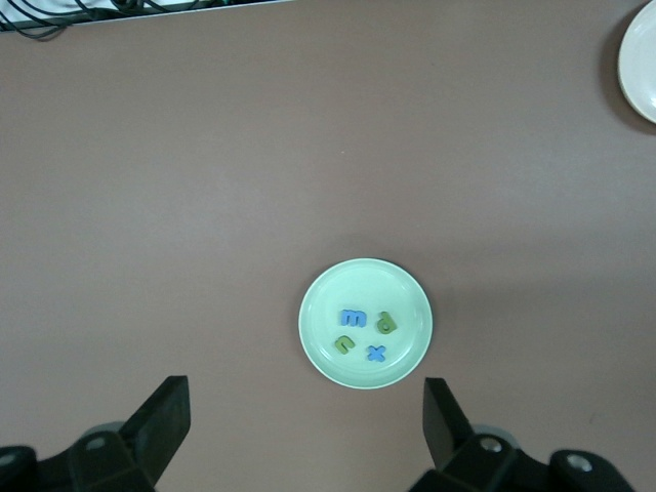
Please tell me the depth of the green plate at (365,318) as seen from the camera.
24 inches
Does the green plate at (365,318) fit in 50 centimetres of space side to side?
Yep
